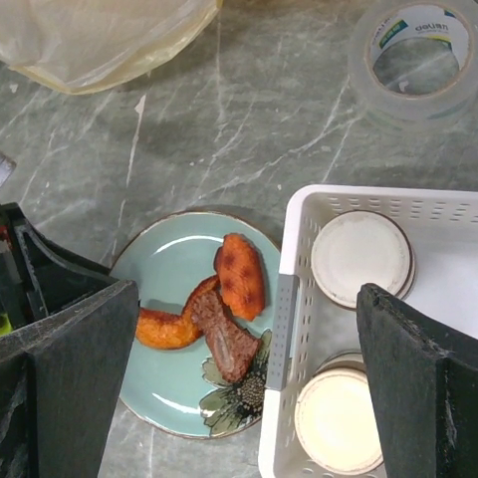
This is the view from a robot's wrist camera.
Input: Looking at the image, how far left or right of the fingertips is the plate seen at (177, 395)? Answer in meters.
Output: 0.072 m left
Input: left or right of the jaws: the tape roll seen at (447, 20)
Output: right
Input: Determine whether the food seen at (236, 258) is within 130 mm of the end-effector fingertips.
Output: no
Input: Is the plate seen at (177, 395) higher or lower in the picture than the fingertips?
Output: lower
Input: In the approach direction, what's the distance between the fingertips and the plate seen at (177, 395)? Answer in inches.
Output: 2.3 in
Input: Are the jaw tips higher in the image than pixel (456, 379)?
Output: yes
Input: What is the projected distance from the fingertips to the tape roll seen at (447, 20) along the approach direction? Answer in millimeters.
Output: 274 mm
